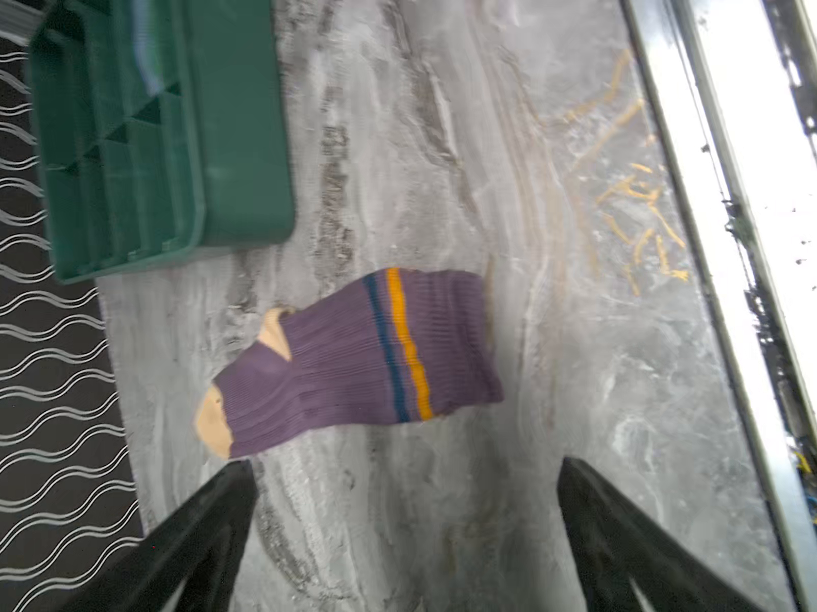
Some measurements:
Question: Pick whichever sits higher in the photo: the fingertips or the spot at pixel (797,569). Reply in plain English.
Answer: In the photo, the fingertips appear higher than the spot at pixel (797,569).

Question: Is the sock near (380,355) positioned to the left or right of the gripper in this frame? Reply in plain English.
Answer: In the photo, the sock is found to the left of the gripper.

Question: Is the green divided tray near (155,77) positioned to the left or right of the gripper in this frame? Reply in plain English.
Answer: In the photo, the green divided tray is found to the left of the gripper.

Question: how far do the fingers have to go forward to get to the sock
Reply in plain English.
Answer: Ignoring sideways offset, the sock is ahead of the fingertips along the approach axis by 14.3 cm.

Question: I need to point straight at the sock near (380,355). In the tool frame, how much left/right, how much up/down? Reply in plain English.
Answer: Aligning the claw with the sock near (380,355) in the end effector's frame takes 1.8 cm left and 6.6 cm down.

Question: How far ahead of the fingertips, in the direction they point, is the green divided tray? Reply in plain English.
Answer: Along the tool axis, the green divided tray sits beyond the tool tip by 25.6 cm.

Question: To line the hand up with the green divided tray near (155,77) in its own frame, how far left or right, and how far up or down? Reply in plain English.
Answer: To center the green divided tray near (155,77) on the tool axis, the gripper moves 19.7 cm left and 10.5 cm up.

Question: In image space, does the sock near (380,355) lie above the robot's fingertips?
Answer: Yes.

